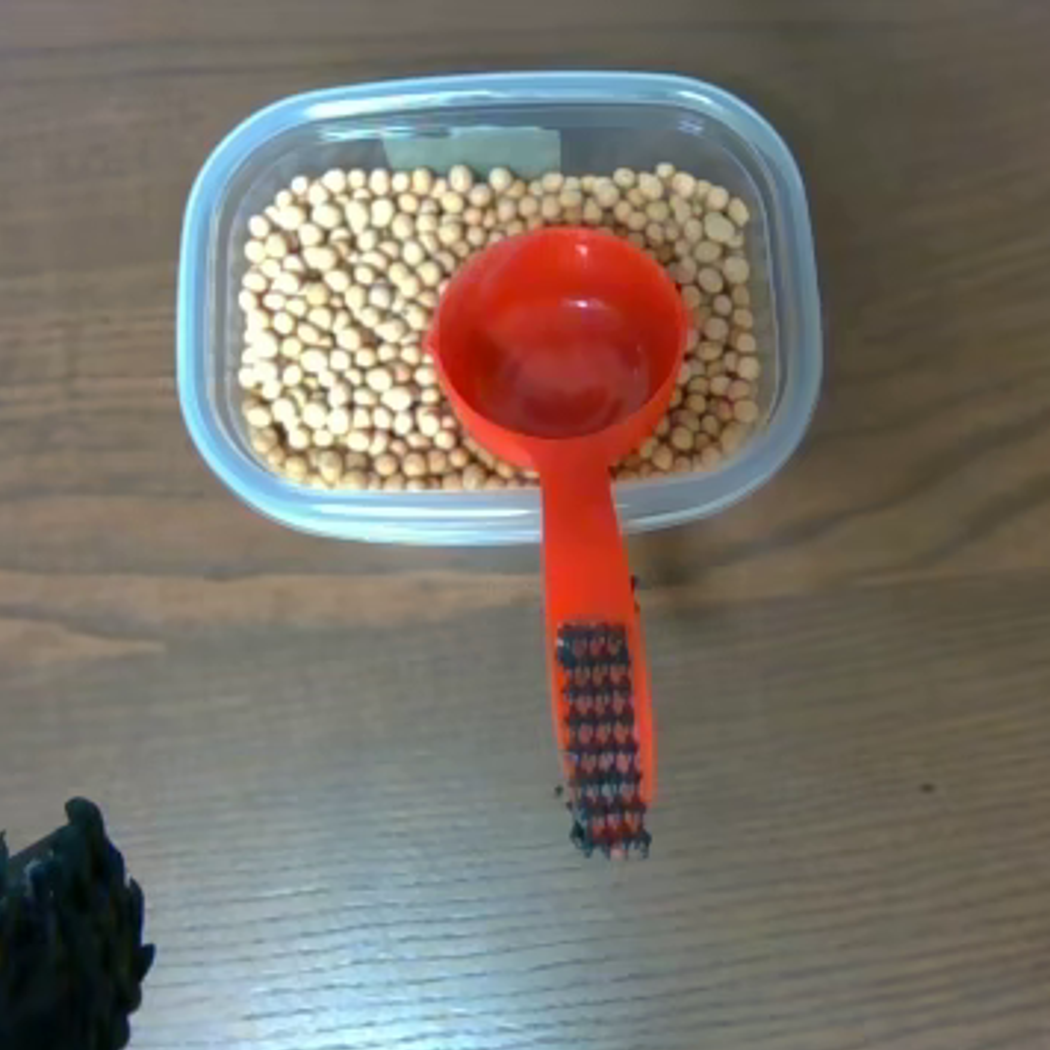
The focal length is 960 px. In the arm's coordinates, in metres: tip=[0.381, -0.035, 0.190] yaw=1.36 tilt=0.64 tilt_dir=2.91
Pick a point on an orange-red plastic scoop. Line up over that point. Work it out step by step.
Orange-red plastic scoop: pixel (558, 328)
Spot straight below the gripper: (567, 799)
Gap right in the picture ≈ -0.003 m
Gap up in the picture ≈ 0.124 m
Picture right, in the arm's axes = (cos(yaw), sin(yaw)) = (cos(1.36), sin(1.36)) = (0.209, 0.978)
Picture up, in the arm's axes = (-sin(yaw), cos(yaw)) = (-0.978, 0.209)
Move = gap right × picture right + gap up × picture up = -0.003 × (0.209, 0.978) + 0.124 × (-0.978, 0.209) = (-0.122, 0.023) m
Target = tip + move = (0.381, -0.035) + (-0.122, 0.023) = (0.259, -0.012) m
Distance to move = √((-0.122)² + 0.023²) = 0.124 m
Lined up already (within 0.02 m)? 0.124 ≥ 0.02, so no
